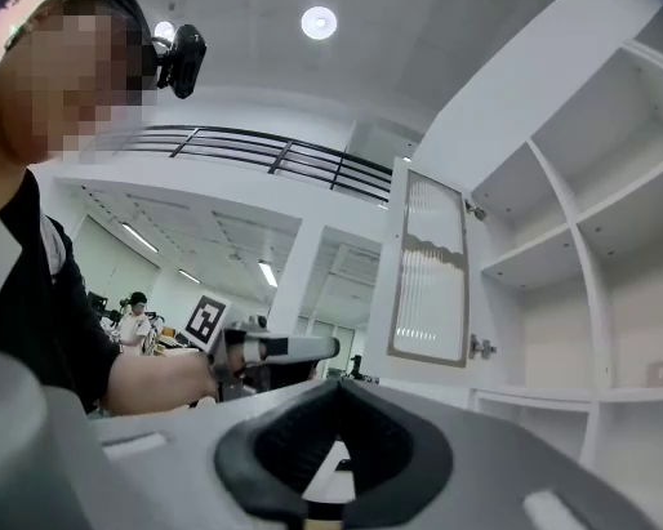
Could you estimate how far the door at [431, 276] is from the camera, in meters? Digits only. 0.44
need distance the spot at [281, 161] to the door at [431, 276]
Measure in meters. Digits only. 2.59
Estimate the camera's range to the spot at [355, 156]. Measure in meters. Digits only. 2.60
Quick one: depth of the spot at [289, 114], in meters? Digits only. 3.20
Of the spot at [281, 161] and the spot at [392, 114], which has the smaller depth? spot at [281, 161]
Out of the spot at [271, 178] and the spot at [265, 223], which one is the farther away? spot at [265, 223]
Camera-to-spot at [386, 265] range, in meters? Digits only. 0.43
